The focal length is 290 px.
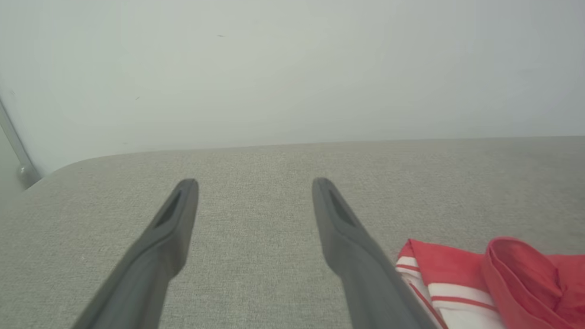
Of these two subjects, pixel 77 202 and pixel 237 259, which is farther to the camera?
pixel 77 202

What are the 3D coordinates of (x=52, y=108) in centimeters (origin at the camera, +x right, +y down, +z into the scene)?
(-58.8, -13.8, 65.7)

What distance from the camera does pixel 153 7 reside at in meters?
0.563

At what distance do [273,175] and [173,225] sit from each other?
314mm

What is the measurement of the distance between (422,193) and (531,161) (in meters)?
0.194

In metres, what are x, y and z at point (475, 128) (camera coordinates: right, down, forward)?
(0.439, -0.087, 0.725)

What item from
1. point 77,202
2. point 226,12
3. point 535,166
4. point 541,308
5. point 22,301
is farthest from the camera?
point 226,12

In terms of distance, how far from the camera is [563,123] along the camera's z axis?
2.394 ft

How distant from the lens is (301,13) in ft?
1.912

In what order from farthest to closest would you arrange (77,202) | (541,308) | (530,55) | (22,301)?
1. (530,55)
2. (77,202)
3. (22,301)
4. (541,308)

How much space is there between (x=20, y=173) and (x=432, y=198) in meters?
0.950

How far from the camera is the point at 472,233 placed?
0.289 m

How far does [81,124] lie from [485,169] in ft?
2.755

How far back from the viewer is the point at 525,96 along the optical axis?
69.2 cm

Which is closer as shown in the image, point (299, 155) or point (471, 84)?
point (299, 155)

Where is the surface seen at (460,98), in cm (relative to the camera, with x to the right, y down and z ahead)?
(38.0, -15.1, 68.6)

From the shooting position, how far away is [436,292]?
0.224 metres

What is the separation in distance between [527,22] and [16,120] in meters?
1.200

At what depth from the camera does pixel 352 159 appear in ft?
1.423

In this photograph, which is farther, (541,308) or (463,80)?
(463,80)

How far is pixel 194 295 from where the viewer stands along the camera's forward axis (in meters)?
0.230

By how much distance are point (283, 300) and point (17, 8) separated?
78.8cm

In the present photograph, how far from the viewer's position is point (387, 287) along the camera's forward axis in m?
0.065
